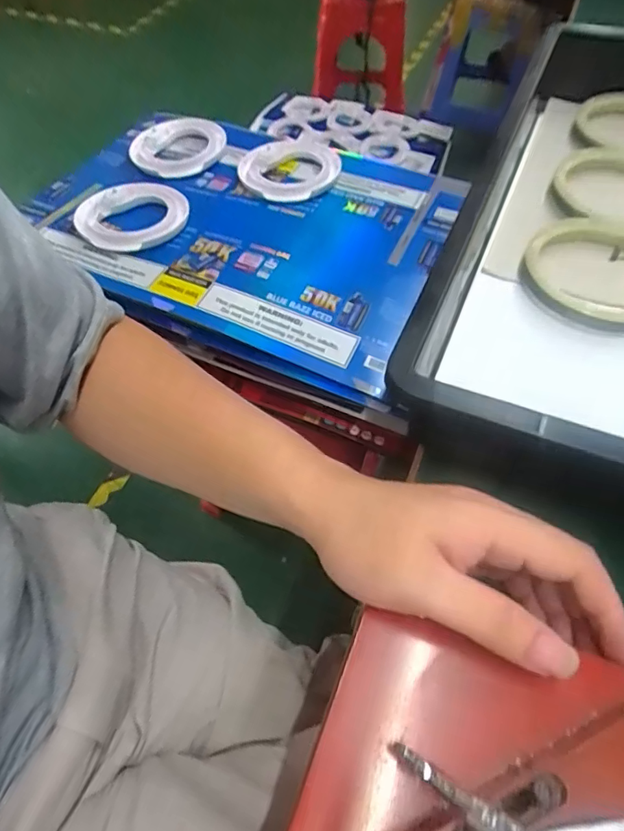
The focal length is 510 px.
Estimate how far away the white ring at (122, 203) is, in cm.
63.1
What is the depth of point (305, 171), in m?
0.673
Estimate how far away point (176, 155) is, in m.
0.709
